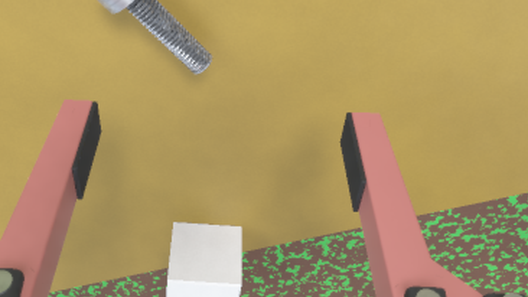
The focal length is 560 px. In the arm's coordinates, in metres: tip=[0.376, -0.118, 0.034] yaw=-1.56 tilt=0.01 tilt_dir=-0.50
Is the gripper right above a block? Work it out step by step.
Block: at (204, 273)
Spot straight below the gripper: (223, 42)
Error right in the image: about -0.004 m
Error up in the image: about -0.087 m
Image right, in the arm's axes = (cos(yaw), sin(yaw)) = (cos(-1.56), sin(-1.56)) = (0.011, -1.000)
Image up, in the arm's axes = (-sin(yaw), cos(yaw)) = (1.000, 0.011)
Move = error right * image right + error up * image up = -0.004 * (0.011, -1.000) + (-0.087) * (1.000, 0.011) = (-0.087, 0.003) m
Goal = tip + move = (0.376, -0.118) + (-0.087, 0.003) = (0.289, -0.115) m
Distance to move = sqrt((-0.087)^2 + 0.003^2) = 0.087 m
Lined up (within 0.02 m)? 0.087 >= 0.02, so no
